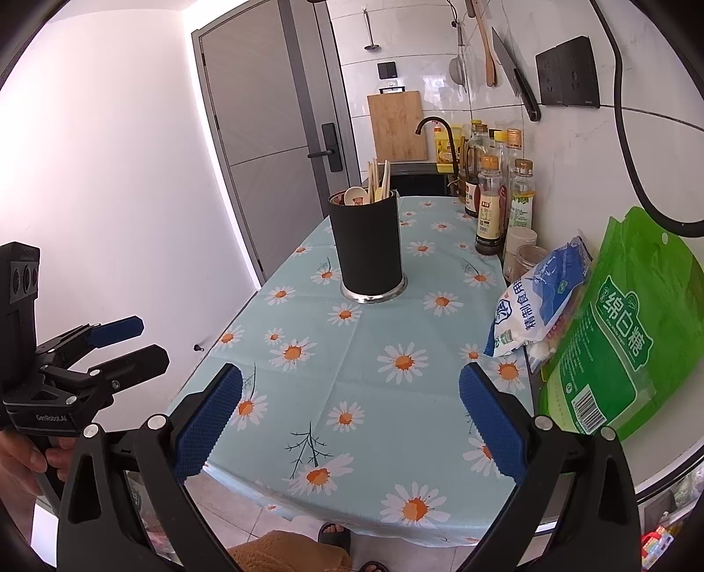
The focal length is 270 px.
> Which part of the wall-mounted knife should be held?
Handle
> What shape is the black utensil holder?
It is a tall cylinder.
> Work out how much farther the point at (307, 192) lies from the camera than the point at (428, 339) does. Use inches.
45.9 in
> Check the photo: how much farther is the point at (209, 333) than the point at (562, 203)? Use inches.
54.2 in
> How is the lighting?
Bright and even
